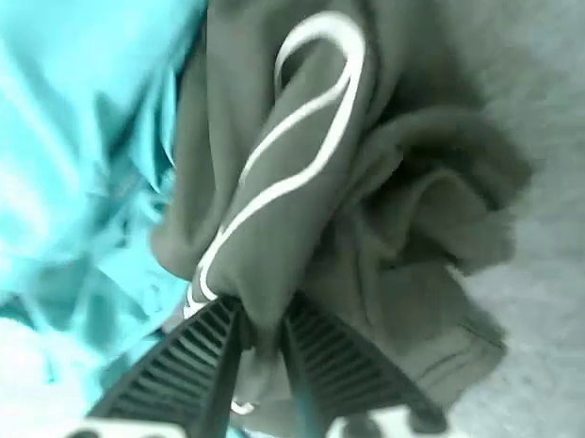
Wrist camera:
> How far away does the spot at (505, 117) sit from the point where this was shot? A rough figure will do. Spell it out.
Fifteen centimetres.
> quick q: the spot at (109, 320) farther from cam than the spot at (512, 36)?
Yes.
> depth of the teal shirt at (73, 154)
A rough figure will do. Spell it out.
Sixteen centimetres.
> Along the viewing direction, how far away is the spot at (124, 182)? A rough figure will do. Spell it out.
Eighteen centimetres.
> Give the depth of the spot at (562, 225) relative to the camera. A rough figure will do. Spell it out.
Sixteen centimetres.
> Where along the depth axis is the spot at (87, 151), counting from the camera? A rough figure will do. Spell it out.
Sixteen centimetres.
> need distance the teal shirt at (73, 154) to the spot at (562, 225)
A rough figure will do. Spell it out.
Eighteen centimetres.
> The spot at (73, 60): more than 31 centimetres from the lens or not?
No.
